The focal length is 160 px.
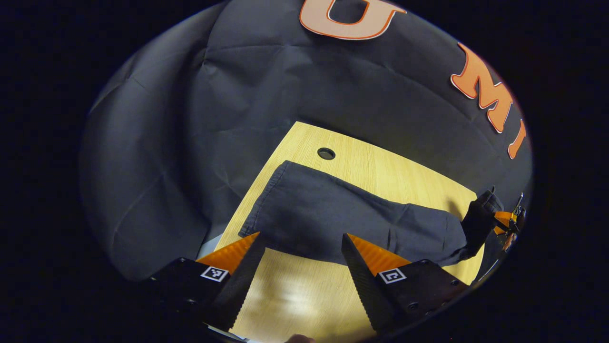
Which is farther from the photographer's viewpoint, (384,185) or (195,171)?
(195,171)

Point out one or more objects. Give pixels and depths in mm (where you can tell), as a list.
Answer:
- jeans (333, 219): 243 mm
- cuffs (266, 205): 236 mm
- wooden worktop (380, 166): 371 mm
- desk (295, 295)

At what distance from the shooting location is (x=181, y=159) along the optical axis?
1.242 feet

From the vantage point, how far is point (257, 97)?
1.371 ft

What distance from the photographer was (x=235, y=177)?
0.588m

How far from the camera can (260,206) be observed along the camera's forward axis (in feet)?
0.760

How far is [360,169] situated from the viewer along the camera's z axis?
347mm

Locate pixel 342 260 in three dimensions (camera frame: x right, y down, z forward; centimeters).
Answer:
(5.8, 15.1, 19.3)

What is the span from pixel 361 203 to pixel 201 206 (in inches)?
25.98

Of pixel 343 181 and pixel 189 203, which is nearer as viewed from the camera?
pixel 343 181

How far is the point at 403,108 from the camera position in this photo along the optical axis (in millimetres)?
338

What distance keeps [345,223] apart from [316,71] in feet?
1.418

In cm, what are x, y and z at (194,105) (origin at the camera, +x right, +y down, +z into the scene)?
(-32.8, -23.1, 32.4)

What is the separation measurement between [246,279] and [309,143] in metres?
0.352

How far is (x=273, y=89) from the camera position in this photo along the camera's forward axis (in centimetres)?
40.3

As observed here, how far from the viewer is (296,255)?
0.637ft

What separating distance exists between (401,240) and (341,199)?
0.515ft

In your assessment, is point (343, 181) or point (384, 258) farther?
point (343, 181)
